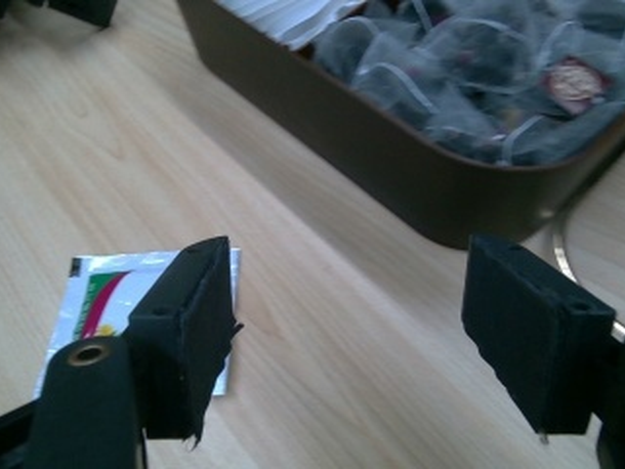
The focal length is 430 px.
<question>Tell me the distance from the viewpoint to the wooden table at pixel (x=24, y=165). Reply in plain English. If something is missing from the image, reply None.</question>
<answer>Looks like 9.9 in.</answer>
